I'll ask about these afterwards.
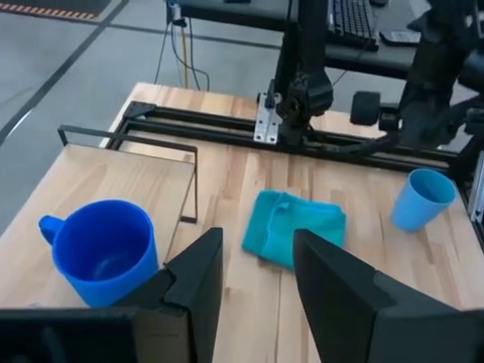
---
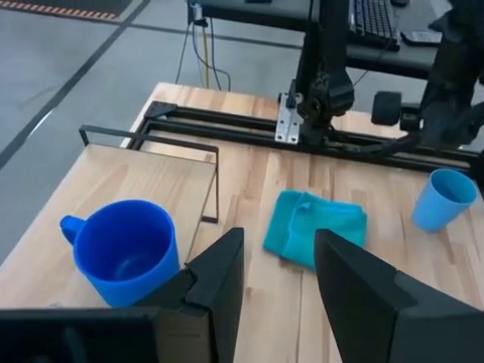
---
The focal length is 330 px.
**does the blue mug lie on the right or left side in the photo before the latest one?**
left

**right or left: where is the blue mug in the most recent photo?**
left

